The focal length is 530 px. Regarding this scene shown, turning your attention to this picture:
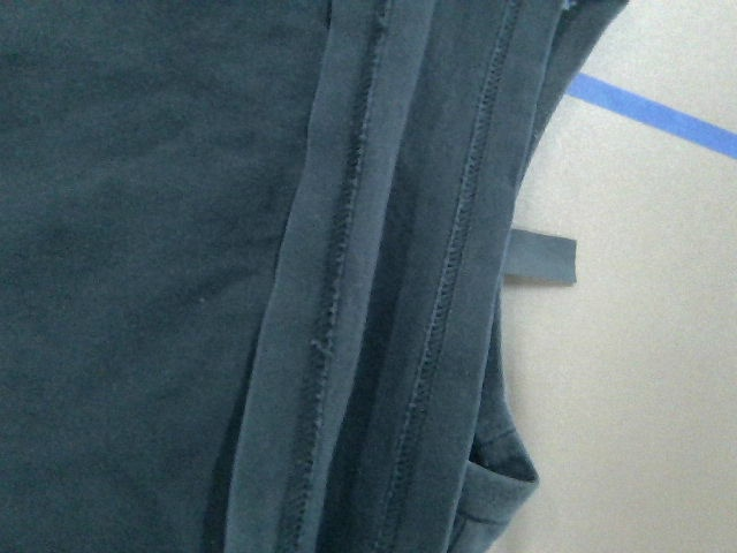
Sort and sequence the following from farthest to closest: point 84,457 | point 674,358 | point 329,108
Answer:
point 674,358 → point 329,108 → point 84,457

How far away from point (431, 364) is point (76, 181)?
0.121m

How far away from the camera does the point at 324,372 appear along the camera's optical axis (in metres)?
0.161

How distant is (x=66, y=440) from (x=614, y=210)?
196 mm

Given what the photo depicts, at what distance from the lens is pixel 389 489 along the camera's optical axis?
6.43 inches

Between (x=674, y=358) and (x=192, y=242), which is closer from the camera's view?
(x=192, y=242)

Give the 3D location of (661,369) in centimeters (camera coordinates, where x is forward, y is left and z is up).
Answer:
(19.4, -10.6, -3.4)

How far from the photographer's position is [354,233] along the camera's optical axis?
170mm

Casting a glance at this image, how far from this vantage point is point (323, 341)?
163 millimetres

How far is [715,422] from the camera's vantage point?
0.195 m

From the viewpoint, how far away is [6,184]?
0.508ft

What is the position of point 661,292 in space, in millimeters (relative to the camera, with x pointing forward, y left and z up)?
(197, -108, -6)

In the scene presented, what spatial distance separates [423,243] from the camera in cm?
17.4

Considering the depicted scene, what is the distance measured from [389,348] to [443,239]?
0.131 feet

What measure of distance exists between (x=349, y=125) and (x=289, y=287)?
5.7 centimetres

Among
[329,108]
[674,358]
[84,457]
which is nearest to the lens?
[84,457]

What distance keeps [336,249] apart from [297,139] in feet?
0.123

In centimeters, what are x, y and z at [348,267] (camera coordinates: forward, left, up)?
(16.9, 0.7, 0.2)

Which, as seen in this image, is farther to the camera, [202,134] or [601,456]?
[601,456]

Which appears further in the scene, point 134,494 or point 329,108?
point 329,108

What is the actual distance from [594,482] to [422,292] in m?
0.091

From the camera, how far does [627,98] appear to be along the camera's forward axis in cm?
20.2

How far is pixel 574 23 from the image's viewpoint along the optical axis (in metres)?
0.193
